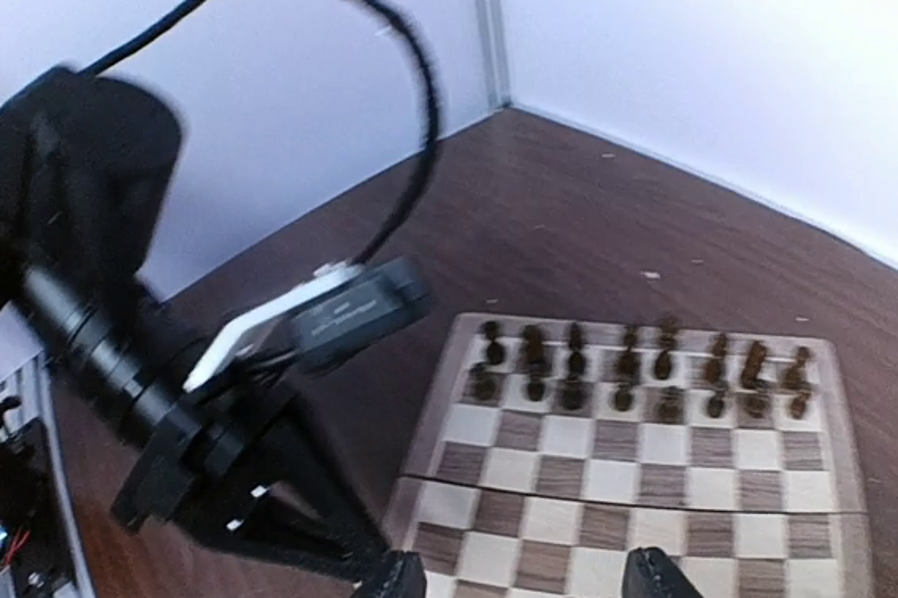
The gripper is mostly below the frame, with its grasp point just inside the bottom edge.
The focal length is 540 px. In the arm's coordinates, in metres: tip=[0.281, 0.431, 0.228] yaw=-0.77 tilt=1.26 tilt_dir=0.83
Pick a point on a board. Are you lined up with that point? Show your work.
Board: at (524, 500)
Spot straight below the gripper: below the picture
Gap right in the picture ≈ -0.017 m
Gap up in the picture ≈ 0.109 m
Picture right, in the arm's axes = (cos(yaw), sin(yaw)) = (cos(-0.77), sin(-0.77)) = (0.718, -0.696)
Picture up, in the arm's axes = (-sin(yaw), cos(yaw)) = (0.696, 0.718)
Move = gap right × picture right + gap up × picture up = -0.017 × (0.718, -0.696) + 0.109 × (0.696, 0.718) = (0.064, 0.090) m
New position = tip + move = (0.281, 0.431) + (0.064, 0.090) = (0.345, 0.521) m
Length of the move = √(0.064² + 0.090²) = 0.110 m
Lined up (within 0.02 m)? 0.110 ≥ 0.02, so no
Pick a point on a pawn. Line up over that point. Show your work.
Pawn: at (492, 329)
Spot straight below the gripper: below the picture
Gap right in the picture ≈ -0.033 m
Gap up in the picture ≈ 0.223 m
Picture right, in the arm's axes = (cos(yaw), sin(yaw)) = (cos(-0.77), sin(-0.77)) = (0.718, -0.696)
Picture up, in the arm's axes = (-sin(yaw), cos(yaw)) = (0.696, 0.718)
Move = gap right × picture right + gap up × picture up = -0.033 × (0.718, -0.696) + 0.223 × (0.696, 0.718) = (0.132, 0.183) m
New position = tip + move = (0.281, 0.431) + (0.132, 0.183) = (0.413, 0.614) m
Length of the move = √(0.132² + 0.183²) = 0.226 m
Lined up before moving (within 0.02 m)? 0.226 ≥ 0.02, so no
